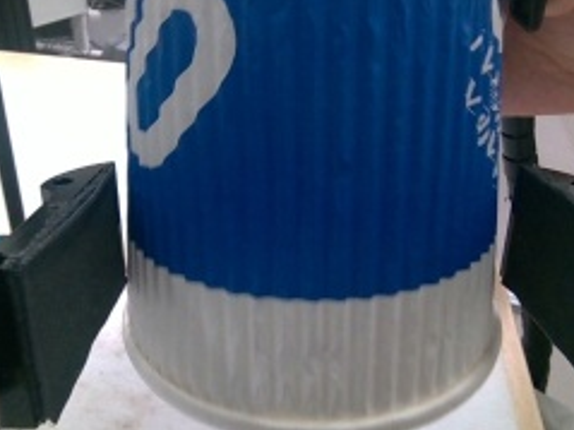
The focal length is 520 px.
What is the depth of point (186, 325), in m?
0.092
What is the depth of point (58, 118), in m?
0.446
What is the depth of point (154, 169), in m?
0.079
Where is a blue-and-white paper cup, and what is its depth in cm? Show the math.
Location: (313, 327)
Endpoints: (130, 171), (495, 171)
Size in the image = 495 - 130 = 365 px
Actual size ≈ 5.6 cm
Distance from the camera = focal length * actual size / size in the image = 520 * 5.6 / 365 = 8.0 cm
